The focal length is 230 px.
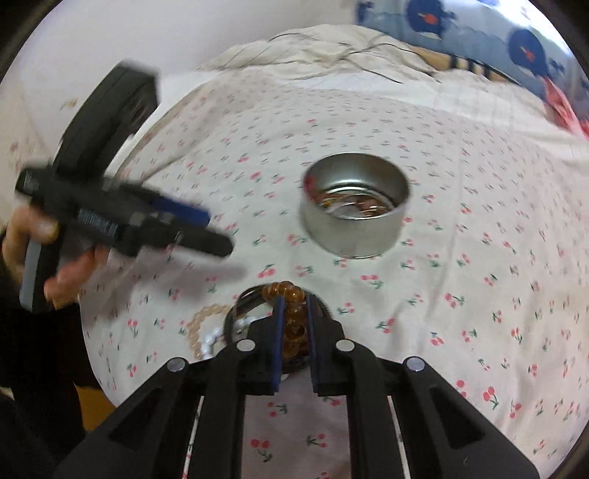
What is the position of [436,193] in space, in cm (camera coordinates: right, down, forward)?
(15.7, -6.0, 21.3)

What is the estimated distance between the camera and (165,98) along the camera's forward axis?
0.35m

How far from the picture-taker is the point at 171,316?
16.4 cm

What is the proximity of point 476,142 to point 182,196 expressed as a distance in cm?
49.2

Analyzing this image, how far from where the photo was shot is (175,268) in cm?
19.6

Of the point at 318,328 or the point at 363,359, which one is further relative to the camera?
the point at 318,328

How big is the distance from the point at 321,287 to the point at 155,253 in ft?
0.58

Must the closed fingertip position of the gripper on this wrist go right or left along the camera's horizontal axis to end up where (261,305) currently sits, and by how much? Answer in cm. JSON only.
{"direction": "left", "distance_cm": 2.8}

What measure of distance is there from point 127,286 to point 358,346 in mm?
234

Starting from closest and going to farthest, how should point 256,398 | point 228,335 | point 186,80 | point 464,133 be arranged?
point 256,398, point 228,335, point 464,133, point 186,80

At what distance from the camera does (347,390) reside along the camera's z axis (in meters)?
0.06

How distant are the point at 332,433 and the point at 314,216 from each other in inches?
5.92

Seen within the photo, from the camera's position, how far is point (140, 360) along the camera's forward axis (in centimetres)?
14.0

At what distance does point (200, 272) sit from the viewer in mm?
194

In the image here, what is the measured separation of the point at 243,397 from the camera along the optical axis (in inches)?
2.27

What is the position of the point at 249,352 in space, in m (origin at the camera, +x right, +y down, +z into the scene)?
(-0.016, 0.037, 0.073)

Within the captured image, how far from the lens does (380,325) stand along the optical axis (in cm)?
14.8

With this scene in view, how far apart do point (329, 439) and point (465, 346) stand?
0.12 meters

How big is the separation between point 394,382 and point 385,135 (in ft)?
1.14

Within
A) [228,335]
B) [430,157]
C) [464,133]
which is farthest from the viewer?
[464,133]

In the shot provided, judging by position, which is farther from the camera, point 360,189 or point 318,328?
point 360,189

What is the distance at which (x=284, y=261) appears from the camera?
0.20m

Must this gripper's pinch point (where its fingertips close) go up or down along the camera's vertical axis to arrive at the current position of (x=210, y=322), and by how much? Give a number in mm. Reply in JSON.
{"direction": "down", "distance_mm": 23}

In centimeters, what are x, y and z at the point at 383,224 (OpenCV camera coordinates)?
(6.4, -1.7, 15.7)

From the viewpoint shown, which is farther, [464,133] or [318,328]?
[464,133]

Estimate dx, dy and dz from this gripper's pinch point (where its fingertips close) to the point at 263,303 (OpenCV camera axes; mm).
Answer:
(-26, 7, 41)

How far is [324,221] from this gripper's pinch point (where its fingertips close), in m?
0.07
